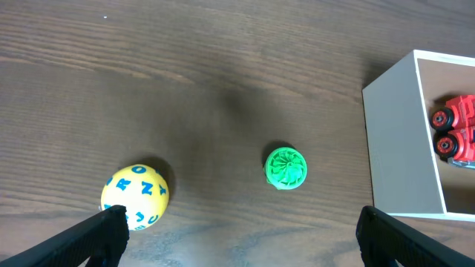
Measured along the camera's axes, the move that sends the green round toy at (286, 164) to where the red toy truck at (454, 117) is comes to 25.1 cm right, 6.0 cm up and 4.7 cm forward.
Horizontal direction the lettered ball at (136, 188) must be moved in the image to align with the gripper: right.
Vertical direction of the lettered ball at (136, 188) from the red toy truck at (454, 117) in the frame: down
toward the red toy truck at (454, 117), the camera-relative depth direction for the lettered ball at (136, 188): farther
